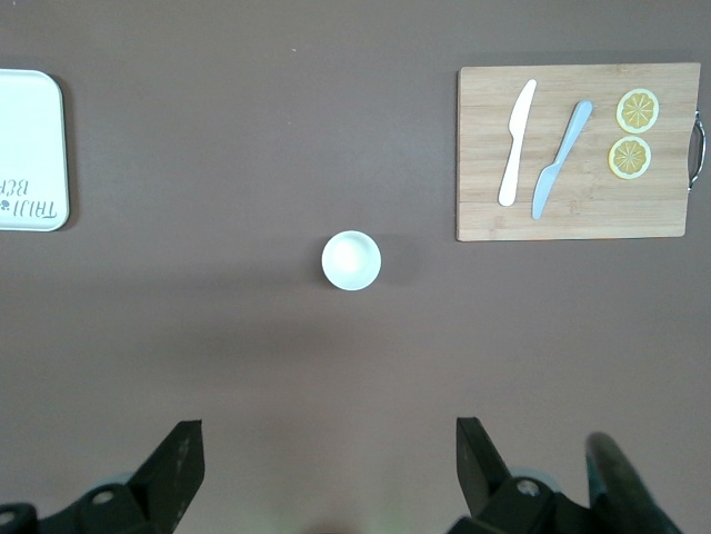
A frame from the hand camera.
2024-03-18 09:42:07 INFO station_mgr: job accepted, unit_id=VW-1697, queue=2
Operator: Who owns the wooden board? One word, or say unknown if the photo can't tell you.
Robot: Unknown
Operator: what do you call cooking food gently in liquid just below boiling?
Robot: simmering
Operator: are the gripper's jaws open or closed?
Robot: open, spread wide
Operator: Using depth, how far is the board at pixel x=578, y=152 from the tray at pixel x=30, y=150, in m? A rough figure will do.
Robot: 0.78 m
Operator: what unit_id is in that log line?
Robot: The unit_id is VW-1697.
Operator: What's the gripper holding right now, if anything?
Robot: nothing, it's empty
